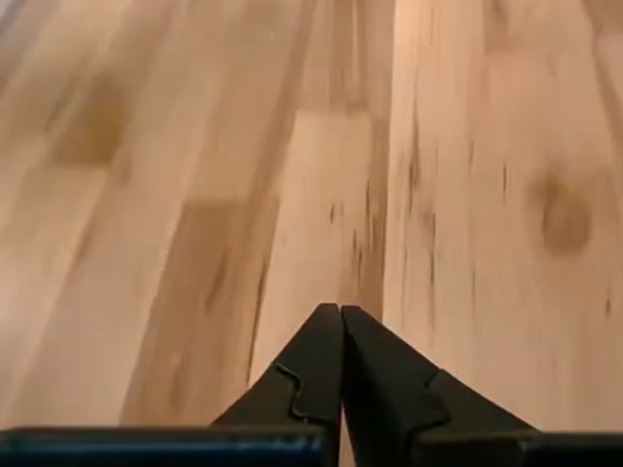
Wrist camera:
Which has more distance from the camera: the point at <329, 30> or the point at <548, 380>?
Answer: the point at <329, 30>
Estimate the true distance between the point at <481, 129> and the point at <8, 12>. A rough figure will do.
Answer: 0.33 m
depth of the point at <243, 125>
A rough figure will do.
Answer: 0.24 m
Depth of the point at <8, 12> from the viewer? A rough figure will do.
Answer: 0.34 m
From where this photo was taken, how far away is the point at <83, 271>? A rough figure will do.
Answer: 0.21 m
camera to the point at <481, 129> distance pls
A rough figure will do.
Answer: 0.21 m
